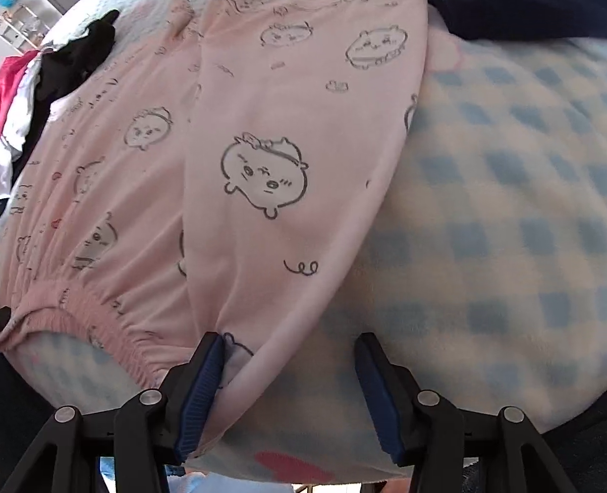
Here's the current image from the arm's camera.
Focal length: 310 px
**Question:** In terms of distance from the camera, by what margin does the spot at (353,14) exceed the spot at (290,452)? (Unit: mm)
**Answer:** 68

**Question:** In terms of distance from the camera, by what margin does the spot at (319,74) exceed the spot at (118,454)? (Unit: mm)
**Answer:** 106

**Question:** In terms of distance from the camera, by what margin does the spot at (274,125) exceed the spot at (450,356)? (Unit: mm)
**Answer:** 50

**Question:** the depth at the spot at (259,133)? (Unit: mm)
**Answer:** 143

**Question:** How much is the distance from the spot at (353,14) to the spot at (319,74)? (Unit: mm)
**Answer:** 84

